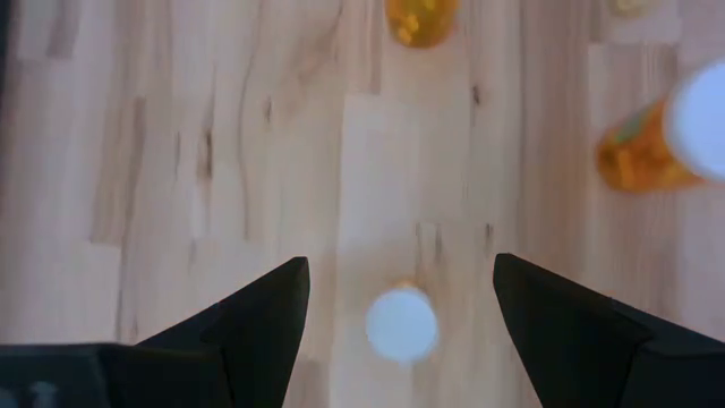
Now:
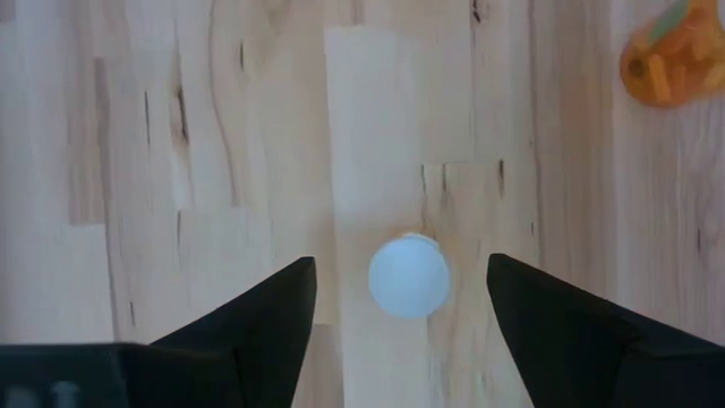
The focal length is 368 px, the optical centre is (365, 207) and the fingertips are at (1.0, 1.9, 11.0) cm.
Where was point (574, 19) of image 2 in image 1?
[559, 110]
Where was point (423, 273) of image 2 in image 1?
[413, 320]
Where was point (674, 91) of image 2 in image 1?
[637, 180]
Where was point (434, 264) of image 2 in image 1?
[424, 314]
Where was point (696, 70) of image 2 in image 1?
[653, 167]
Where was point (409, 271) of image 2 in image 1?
[402, 320]
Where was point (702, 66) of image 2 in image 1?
[659, 165]
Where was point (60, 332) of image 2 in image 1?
[61, 339]
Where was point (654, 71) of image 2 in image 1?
[621, 163]
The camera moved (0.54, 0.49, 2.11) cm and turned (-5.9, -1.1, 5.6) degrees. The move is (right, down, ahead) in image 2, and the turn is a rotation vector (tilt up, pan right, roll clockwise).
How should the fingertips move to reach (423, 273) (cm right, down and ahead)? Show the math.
Same point in image 1: (413, 320)
Lens distortion: small
Without the rotation = (413, 320) rotated by (5.9, 1.1, -5.6) degrees = (428, 275)
Disparity in x = 428 − 423 = 5 px, too small to triangulate
Depth ≈ 12.2 cm
Right of the camera = (x − centre x) × depth ÷ focal length = (423 − 365) × 12.2 ÷ 368 = 1.9 cm
Down from the camera = (y − centre y) × depth ÷ focal length = (273 − 207) × 12.2 ÷ 368 = 2.2 cm
Offset = (right, down, depth) − fingertips = (1.9, 2.2, 12.2) − (1.0, 1.9, 11.0) = (0.9, 0.3, 1.2) cm
Between the fingers? maybe
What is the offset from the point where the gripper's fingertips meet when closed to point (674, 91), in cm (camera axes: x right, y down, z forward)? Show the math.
Same point in image 1: (637, 180)
Lens distortion: small
Without the rotation = (637, 180) rotated by (5.9, 1.1, -5.6) degrees = (647, 113)
Disparity in x = 647 − 674 = -27 px
Pixels from centre = 647 − 365 = 282 px
Depth = (focal length × move right − pixels from centre × move ahead) ÷ disparity = (368 × 0.54 − 282 × 2.11) ÷ (-27) = (198.72 − 595.02) ÷ (-27) = -396.3 ÷ (-27) = 14.7 cm
Right of the camera ≈ 12.5 cm
Down from the camera ≈ -4.7 cm
Offset = (right, down, depth) − fingertips = (12.5, -4.7, 14.7) − (1.0, 1.9, 11.0) = (11.5, -6.6, 3.7) cm
Between the fingers? no
